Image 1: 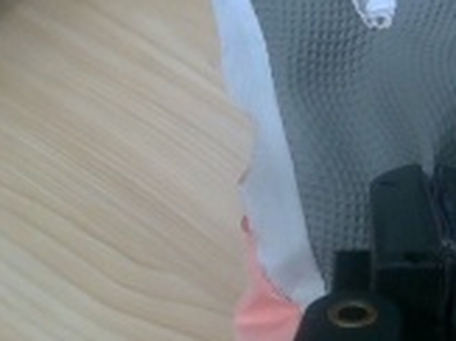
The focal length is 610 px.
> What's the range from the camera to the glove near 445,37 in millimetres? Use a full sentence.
Looking through the camera, the glove near 445,37 is about 127 mm away.
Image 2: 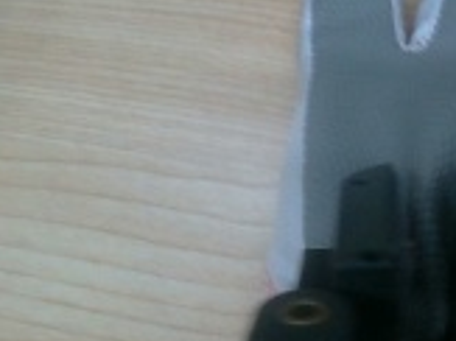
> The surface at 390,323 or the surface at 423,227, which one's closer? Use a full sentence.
Out of the surface at 423,227 and the surface at 390,323, closest to the camera is the surface at 390,323.
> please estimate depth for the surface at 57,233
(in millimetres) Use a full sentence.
Looking through the camera, the surface at 57,233 is about 172 mm away.
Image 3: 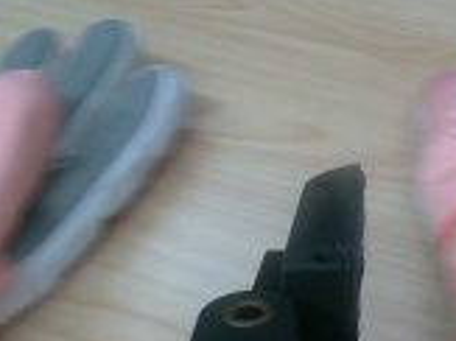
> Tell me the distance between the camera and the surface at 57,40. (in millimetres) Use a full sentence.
The distance from the camera to the surface at 57,40 is 305 mm.
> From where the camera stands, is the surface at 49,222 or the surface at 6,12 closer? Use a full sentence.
Of the surface at 49,222 and the surface at 6,12, the lower depth value goes to the surface at 49,222.
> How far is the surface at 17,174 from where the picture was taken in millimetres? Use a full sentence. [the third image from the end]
In camera coordinates, the surface at 17,174 has a depth of 280 mm.
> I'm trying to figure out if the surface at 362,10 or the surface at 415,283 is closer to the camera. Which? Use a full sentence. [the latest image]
Of the surface at 415,283 and the surface at 362,10, the one nearer the lens is the surface at 415,283.
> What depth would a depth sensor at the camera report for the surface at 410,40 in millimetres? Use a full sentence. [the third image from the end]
In camera coordinates, the surface at 410,40 has a depth of 128 mm.
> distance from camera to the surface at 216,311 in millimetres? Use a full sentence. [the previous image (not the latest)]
The surface at 216,311 has a depth from the camera of 144 mm.
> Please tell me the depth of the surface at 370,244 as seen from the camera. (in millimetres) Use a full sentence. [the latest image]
From where the picture was taken, the surface at 370,244 is about 219 mm away.
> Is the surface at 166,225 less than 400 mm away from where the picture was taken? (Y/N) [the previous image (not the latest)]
Y
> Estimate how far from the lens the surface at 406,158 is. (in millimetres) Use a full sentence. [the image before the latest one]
In camera coordinates, the surface at 406,158 has a depth of 113 mm.
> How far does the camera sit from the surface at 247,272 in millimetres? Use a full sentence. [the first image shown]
Relative to the camera, the surface at 247,272 sits at a depth of 230 mm.
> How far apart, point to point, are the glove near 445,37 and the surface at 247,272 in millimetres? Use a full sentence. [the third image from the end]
The segment joining the glove near 445,37 and the surface at 247,272 has a length of 129 mm.
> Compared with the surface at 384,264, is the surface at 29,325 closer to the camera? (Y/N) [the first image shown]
N
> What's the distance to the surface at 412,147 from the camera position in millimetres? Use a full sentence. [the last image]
The camera sees the surface at 412,147 at a depth of 241 mm.
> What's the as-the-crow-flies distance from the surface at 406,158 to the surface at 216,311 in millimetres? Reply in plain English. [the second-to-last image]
Straight-line distance, the surface at 406,158 to the surface at 216,311: 60 mm.
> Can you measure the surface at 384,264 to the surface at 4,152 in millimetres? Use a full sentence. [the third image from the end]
The distance separating the surface at 384,264 and the surface at 4,152 is roughly 239 mm.
